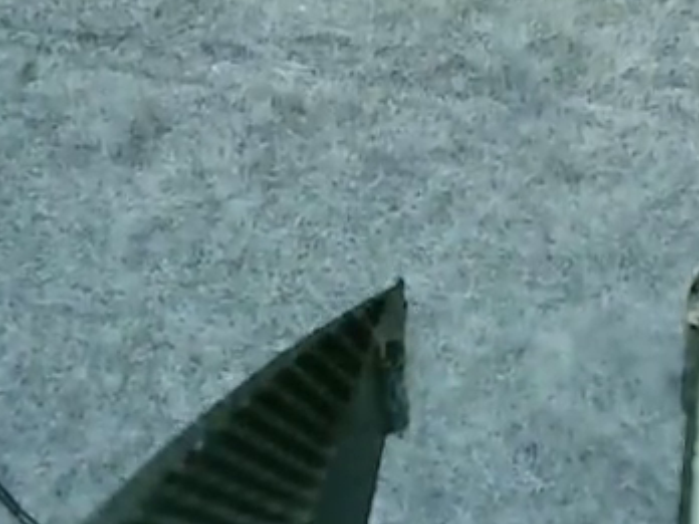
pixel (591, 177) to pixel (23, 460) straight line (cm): 13.3
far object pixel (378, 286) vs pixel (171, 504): pixel (378, 286)
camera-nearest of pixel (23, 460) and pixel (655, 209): pixel (655, 209)
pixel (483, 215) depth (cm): 18.5
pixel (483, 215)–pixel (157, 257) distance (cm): 7.0
